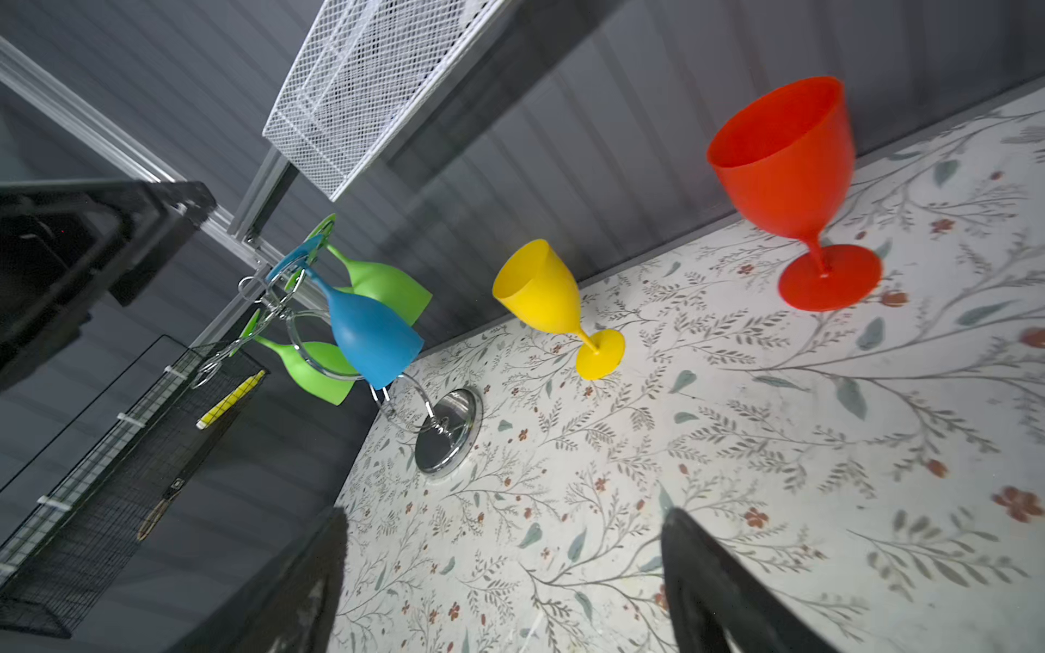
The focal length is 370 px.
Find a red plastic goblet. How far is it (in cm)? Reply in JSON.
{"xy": [781, 153], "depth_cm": 24.4}
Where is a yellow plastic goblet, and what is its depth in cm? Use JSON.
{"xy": [535, 284], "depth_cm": 38.6}
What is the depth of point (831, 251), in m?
0.353
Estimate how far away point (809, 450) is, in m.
0.279
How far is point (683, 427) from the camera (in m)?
0.355
